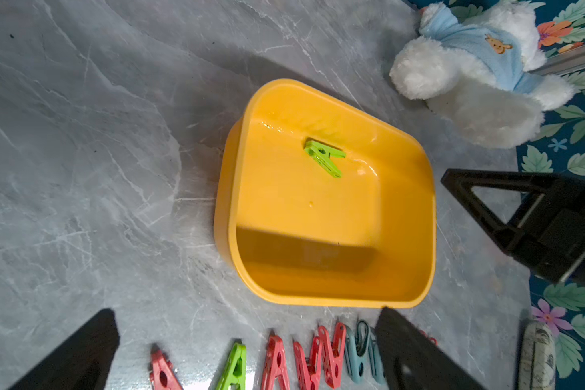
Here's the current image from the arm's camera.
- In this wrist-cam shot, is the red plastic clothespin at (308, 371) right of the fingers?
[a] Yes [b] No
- [a]
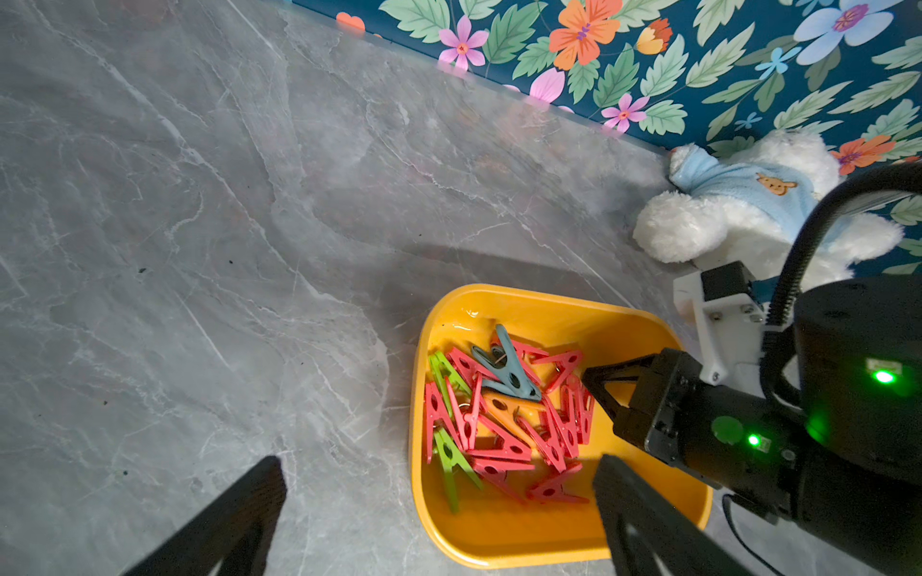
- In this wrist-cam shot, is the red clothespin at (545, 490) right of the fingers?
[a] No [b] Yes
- [b]
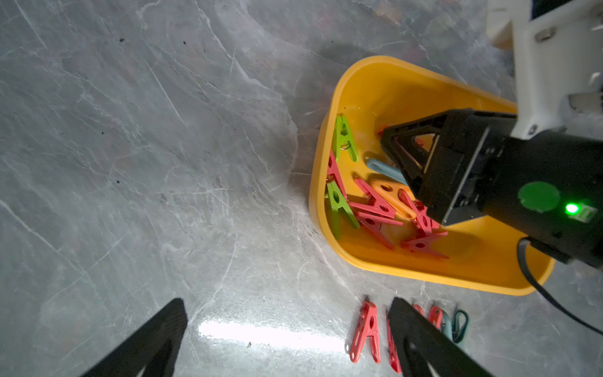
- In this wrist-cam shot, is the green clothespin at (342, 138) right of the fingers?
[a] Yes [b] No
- [a]
